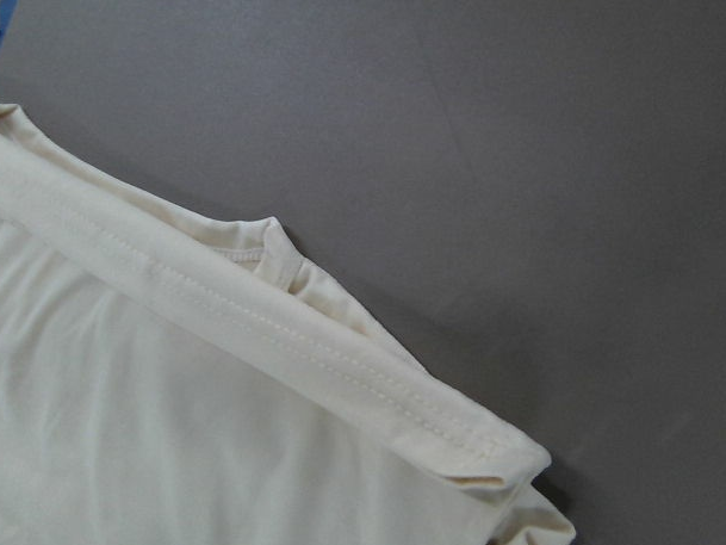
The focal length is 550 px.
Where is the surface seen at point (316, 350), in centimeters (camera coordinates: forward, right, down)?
(20.0, -1.7, 2.8)

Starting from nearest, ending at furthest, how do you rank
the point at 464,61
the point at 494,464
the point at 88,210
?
1. the point at 494,464
2. the point at 464,61
3. the point at 88,210

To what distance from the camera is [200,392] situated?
220 millimetres

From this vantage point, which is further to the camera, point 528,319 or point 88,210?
point 88,210

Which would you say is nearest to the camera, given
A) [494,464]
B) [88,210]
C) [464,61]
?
[494,464]

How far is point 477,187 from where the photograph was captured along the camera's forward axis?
195mm

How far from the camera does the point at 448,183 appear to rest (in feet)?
0.651

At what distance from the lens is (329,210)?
0.211 meters

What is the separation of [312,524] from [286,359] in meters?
0.062

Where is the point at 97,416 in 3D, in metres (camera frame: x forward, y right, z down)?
(0.237, -0.114, 0.062)

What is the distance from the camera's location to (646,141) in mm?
180

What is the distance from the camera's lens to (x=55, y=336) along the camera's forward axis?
0.246 meters

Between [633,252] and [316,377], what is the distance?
4.59 inches

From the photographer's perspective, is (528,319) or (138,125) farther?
(138,125)

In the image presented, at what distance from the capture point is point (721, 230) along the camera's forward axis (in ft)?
0.567

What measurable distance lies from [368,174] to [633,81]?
9.5 centimetres

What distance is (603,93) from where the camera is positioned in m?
0.185

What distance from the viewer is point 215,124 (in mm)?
228

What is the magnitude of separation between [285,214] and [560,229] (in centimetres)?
10.2

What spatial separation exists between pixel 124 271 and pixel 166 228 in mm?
26

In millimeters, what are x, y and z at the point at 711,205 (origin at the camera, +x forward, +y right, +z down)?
(174, 111, -21)

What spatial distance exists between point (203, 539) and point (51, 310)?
0.121 meters

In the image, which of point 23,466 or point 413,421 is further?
point 23,466
